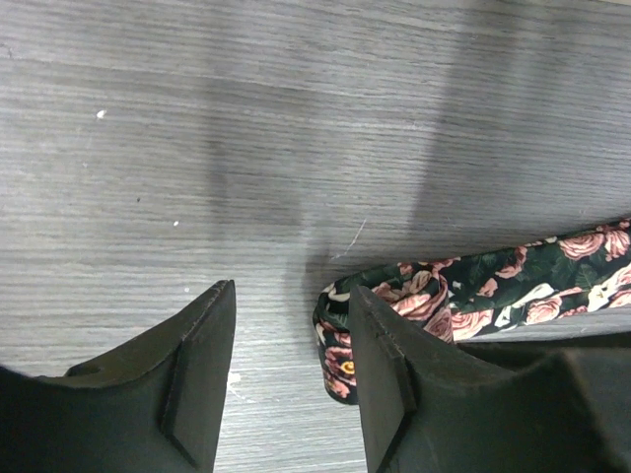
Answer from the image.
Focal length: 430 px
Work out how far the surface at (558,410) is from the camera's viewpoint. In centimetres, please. It's about 3.7 centimetres away.
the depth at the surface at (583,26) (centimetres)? Looks like 16.3 centimetres.
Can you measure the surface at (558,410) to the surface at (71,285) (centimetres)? Approximately 16.8 centimetres.
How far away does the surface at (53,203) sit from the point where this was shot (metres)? 0.145 metres, roughly.
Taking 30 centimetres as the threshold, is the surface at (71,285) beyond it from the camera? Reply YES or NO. NO
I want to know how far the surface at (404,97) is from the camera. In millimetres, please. It's 159 millimetres away.
